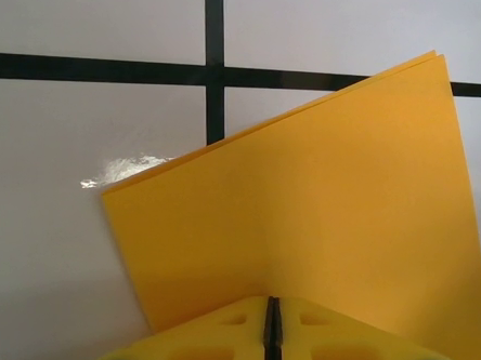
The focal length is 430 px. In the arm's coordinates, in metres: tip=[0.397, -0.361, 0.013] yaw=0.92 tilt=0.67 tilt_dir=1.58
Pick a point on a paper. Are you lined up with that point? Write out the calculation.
Paper: pixel (324, 212)
Spot straight below the gripper: (268, 312)
Gap right in the picture ≈ 0.014 m
Gap up in the picture ≈ 0.021 m
Picture right, in the arm's axes = (cos(yaw), sin(yaw)) = (cos(0.92), sin(0.92)) = (0.606, 0.796)
Picture up, in the arm's axes = (-sin(yaw), cos(yaw)) = (-0.796, 0.606)
Move = gap right * picture right + gap up * picture up = 0.014 * (0.606, 0.796) + 0.021 * (-0.796, 0.606) = (-0.008, 0.024) m
Target = tip + move = (0.397, -0.361) + (-0.008, 0.024) = (0.389, -0.337) m
Distance to move = sqrt((-0.008)^2 + 0.024^2) = 0.025 m
Lined up (within 0.02 m)? 0.025 >= 0.02, so no
